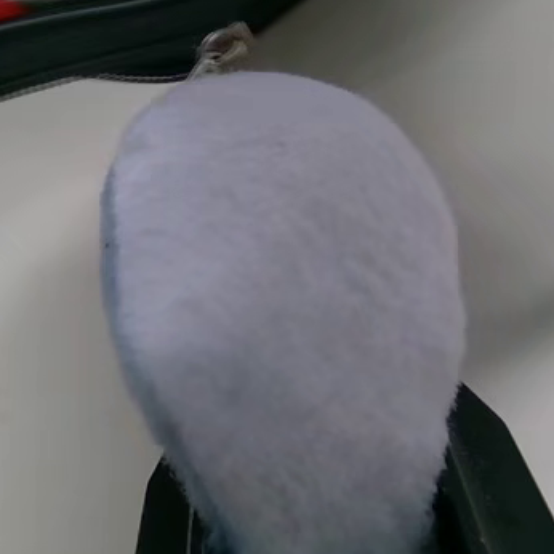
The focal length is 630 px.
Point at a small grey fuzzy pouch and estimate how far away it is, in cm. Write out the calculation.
Location: (287, 314)
Opposite edges: (125, 373), (463, 336)
Span in pixels = √((463 - 125)² + (373 - 336)²) = 340 px
Physical span ≈ 3.6 cm
Distance = focal length · physical span / span in pixels = 630 · 3.6 / 340 = 6.7 cm
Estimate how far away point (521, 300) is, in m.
0.14
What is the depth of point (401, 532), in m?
0.06
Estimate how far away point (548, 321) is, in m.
0.14
